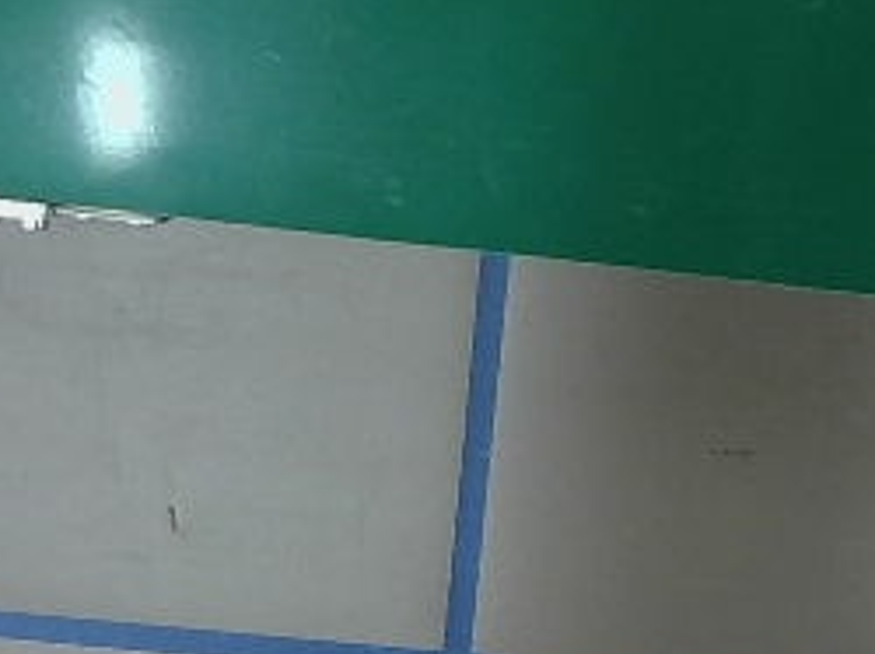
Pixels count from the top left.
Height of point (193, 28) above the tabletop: 7.0 centimetres
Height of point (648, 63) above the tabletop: 7.0 centimetres
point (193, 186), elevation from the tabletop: 7.1 centimetres
